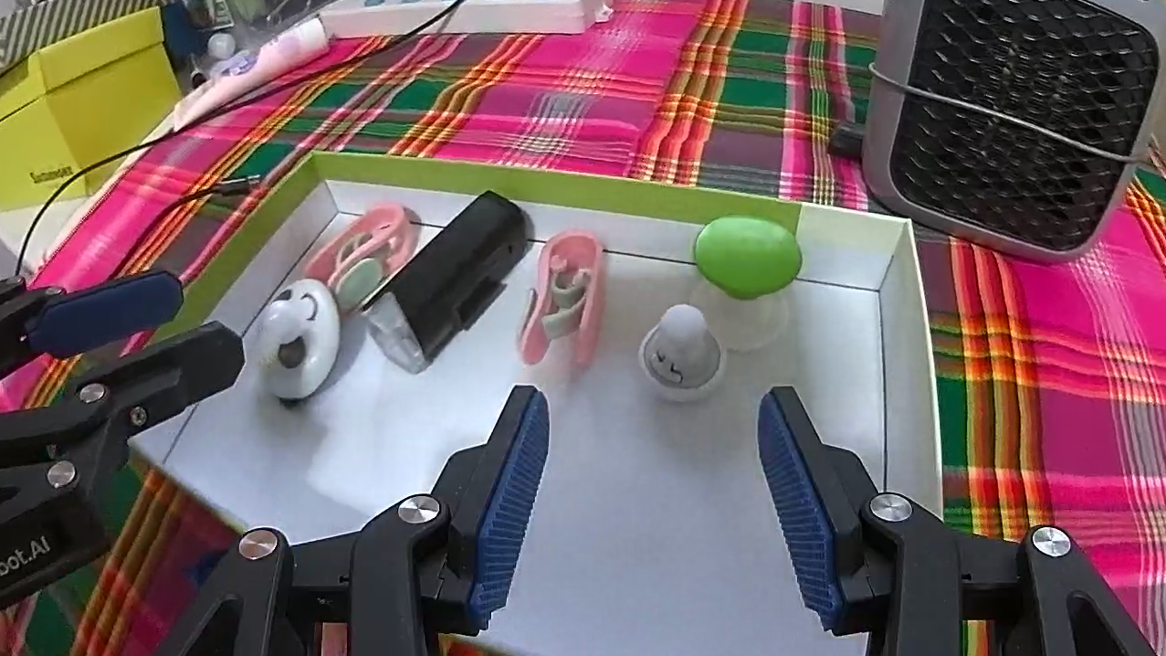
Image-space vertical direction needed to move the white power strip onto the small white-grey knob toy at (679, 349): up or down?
Down
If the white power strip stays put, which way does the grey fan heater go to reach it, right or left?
Left
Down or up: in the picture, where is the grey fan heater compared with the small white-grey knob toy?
Up
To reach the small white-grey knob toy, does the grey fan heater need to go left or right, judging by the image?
Left
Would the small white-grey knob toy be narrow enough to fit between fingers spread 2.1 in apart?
Yes
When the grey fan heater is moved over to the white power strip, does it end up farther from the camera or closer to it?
Farther
